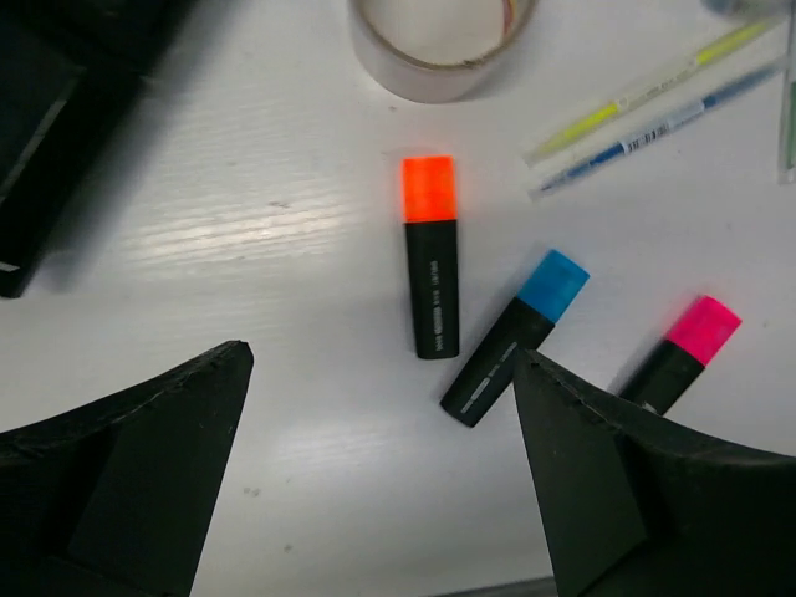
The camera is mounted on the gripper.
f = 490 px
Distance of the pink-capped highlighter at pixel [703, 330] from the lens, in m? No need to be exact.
0.26 m, roughly.
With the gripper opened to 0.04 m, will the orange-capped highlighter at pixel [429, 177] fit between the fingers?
yes
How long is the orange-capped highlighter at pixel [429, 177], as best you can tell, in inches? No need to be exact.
I'd put the orange-capped highlighter at pixel [429, 177] at 4 in.
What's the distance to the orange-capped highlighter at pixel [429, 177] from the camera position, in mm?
244 mm from the camera.
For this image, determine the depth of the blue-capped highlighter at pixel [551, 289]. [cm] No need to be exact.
It's about 26 cm away.
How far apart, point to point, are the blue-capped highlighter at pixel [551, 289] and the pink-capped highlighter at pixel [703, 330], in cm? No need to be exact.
Estimated: 9 cm.
